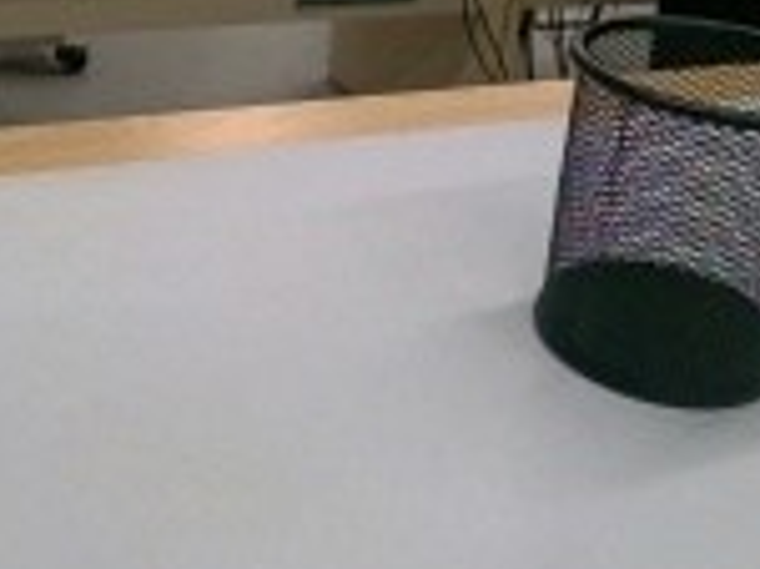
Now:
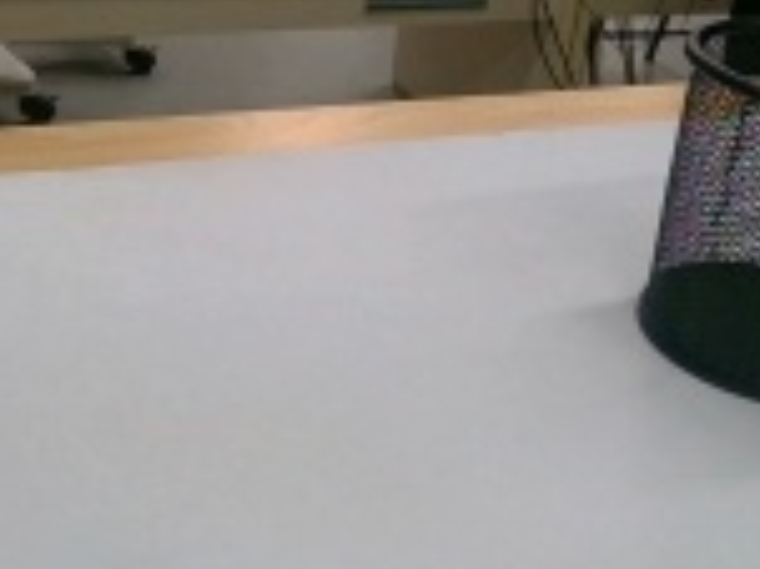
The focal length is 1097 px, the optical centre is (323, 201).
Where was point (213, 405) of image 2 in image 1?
[93, 424]
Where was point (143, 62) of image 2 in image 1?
[75, 61]
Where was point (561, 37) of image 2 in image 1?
[492, 30]
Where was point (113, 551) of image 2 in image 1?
out of view
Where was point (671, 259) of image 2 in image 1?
[566, 260]
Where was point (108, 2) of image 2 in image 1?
[33, 1]
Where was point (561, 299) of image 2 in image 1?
[458, 303]
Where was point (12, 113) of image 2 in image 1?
out of view
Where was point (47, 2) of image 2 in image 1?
out of view
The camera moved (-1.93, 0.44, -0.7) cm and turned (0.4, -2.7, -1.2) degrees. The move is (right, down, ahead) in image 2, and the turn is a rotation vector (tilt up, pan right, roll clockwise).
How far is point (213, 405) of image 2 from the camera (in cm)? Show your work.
In image 1: (93, 424)
Lens distortion: small
Corrected for the turn = (93, 424) rotated by (-0.4, 2.7, 1.2) degrees = (142, 426)
Parallax in x = 142 - 213 = -71 px
Pixels from centre = 142 - 323 = -181 px
Depth = (focal length * move right - pixels from centre * move ahead) / parallax = (1097 * (-1.93) - (-181) * (-0.7)) / (-71) = (-2117.21 - 126.7) / (-71) = -2243.91 / (-71) = 31.6 cm
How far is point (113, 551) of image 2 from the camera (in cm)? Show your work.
In image 1: out of view, so can't triangulate
Estimated depth: about 25.8 cm
